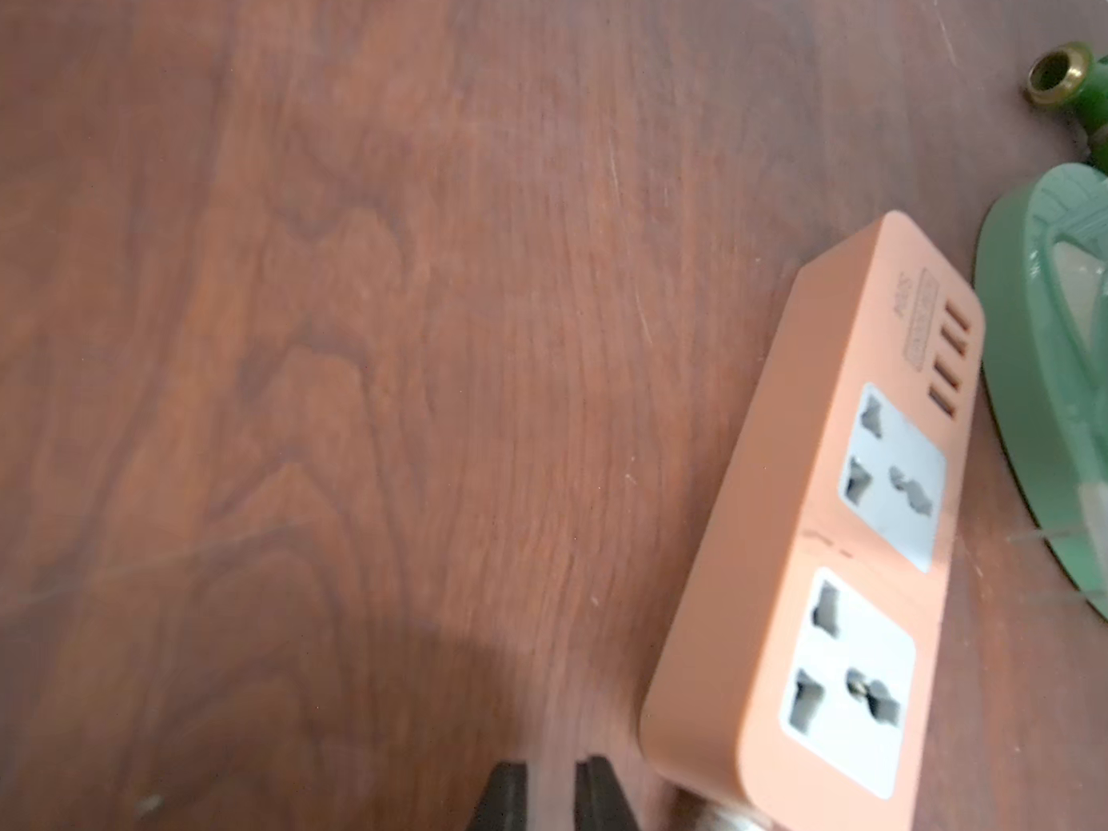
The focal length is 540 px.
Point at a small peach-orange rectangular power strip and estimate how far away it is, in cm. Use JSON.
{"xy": [788, 698], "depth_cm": 10.0}
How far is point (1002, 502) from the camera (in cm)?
20.0
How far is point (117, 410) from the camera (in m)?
0.09
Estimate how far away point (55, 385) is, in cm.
8.5
